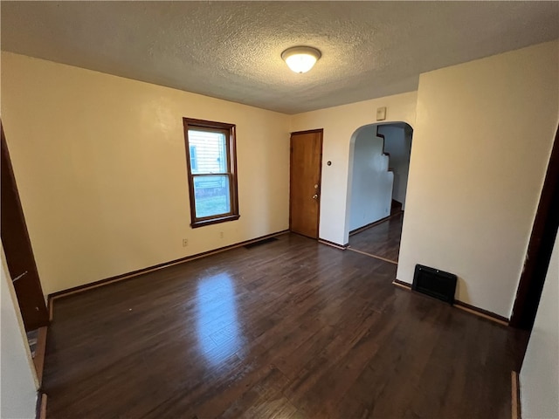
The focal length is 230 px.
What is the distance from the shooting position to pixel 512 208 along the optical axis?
202cm

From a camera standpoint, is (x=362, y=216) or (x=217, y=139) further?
(x=362, y=216)

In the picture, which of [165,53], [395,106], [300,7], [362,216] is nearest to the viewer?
[300,7]

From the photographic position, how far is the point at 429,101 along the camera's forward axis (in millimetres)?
2344

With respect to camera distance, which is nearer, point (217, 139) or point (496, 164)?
point (496, 164)

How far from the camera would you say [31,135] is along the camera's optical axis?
218 centimetres

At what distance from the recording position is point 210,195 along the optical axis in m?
3.66

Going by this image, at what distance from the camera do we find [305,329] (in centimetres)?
206

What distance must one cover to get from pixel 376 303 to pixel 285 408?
1.48 metres

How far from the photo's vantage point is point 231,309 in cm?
234

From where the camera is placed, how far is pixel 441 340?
1.94 metres

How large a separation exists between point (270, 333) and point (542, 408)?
1.61 m

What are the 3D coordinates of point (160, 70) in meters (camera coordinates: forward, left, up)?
(2.36, 1.23, 1.43)

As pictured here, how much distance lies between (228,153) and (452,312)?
3.54 meters

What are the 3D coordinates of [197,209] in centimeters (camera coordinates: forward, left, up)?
(356, 127, 1)

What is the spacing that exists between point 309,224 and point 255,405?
10.8 ft

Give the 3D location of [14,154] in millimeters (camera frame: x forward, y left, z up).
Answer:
(2127, 2459, 506)

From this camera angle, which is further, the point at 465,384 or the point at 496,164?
the point at 496,164

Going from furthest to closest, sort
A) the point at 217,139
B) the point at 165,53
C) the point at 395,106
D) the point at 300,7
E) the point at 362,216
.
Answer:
the point at 362,216 > the point at 217,139 > the point at 395,106 > the point at 165,53 > the point at 300,7

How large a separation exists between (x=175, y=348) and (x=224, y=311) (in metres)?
0.56

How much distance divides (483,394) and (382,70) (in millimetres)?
2734

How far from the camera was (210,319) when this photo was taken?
2186 millimetres

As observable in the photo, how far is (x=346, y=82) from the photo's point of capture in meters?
2.62
